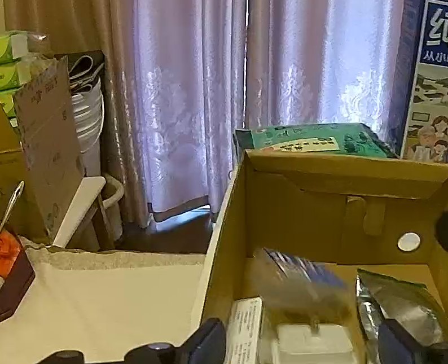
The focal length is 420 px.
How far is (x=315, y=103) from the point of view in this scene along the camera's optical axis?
4.939 feet

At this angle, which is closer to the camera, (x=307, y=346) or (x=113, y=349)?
(x=307, y=346)

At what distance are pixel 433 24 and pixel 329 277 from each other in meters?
0.350

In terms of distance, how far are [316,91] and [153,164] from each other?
0.703m

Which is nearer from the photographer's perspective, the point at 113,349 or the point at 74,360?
the point at 74,360

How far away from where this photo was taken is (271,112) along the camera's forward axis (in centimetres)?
153.5

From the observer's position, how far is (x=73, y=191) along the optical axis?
1240 mm

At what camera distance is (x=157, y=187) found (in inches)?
68.66

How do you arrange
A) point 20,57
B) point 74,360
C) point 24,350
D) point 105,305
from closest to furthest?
point 74,360 < point 24,350 < point 105,305 < point 20,57

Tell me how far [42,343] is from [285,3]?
1232 millimetres

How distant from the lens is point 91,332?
2.348 ft

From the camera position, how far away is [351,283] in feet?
1.335

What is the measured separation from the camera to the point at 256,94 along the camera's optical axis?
1500 millimetres

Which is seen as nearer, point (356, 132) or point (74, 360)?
point (74, 360)

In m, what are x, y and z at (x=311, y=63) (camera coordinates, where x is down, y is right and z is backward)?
(-0.425, 0.298, -1.436)

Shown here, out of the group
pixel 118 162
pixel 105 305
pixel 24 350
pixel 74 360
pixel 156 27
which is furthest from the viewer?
pixel 118 162

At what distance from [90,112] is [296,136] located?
953 mm

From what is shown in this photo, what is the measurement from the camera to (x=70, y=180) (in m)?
1.217

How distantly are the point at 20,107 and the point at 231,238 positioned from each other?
0.770 meters

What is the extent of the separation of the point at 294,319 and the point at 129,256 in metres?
0.614

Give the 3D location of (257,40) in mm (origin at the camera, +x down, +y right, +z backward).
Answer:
(-491, 102, -1403)

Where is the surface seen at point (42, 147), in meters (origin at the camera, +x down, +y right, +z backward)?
(-0.096, -0.471, -1.021)

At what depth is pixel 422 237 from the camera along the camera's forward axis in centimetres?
40.9
